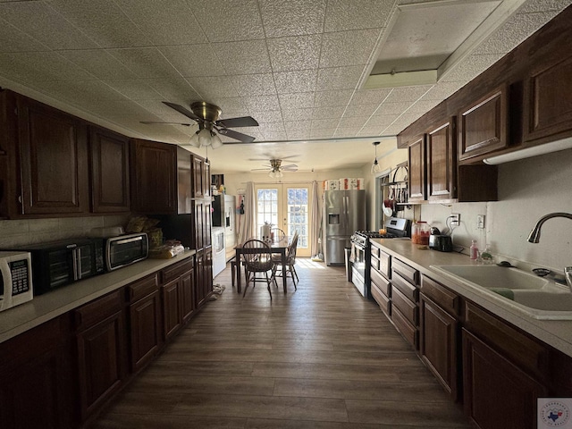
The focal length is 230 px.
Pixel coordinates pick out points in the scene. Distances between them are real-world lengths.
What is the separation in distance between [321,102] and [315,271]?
352 cm

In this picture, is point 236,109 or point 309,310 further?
point 309,310

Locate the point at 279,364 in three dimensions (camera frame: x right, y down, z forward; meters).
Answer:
(-0.06, 1.29, 1.96)

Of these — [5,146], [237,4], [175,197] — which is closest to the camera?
[237,4]

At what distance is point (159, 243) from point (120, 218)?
510 millimetres

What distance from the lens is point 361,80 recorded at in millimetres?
1680

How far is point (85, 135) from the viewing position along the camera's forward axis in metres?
1.79

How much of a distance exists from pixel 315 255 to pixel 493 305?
4.84 meters

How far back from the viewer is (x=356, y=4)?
106 centimetres

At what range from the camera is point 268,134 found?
2.87 metres

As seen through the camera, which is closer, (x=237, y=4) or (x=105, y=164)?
(x=237, y=4)

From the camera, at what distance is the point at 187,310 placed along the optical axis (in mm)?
2555

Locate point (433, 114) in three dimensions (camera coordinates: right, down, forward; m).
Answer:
(1.42, -0.96, 2.19)

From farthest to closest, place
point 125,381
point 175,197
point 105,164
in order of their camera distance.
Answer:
point 175,197
point 105,164
point 125,381

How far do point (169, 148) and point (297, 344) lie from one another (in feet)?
7.82

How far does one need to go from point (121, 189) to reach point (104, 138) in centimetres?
47

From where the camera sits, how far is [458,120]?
1.84 meters

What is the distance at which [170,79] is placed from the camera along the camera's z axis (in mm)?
1657

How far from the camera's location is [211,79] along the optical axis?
166 centimetres

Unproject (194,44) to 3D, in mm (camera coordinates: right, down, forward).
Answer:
(-526, -978, 1307)

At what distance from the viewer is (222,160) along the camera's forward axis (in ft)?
15.0

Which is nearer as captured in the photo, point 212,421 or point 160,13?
point 160,13

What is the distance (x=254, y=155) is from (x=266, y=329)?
9.55ft
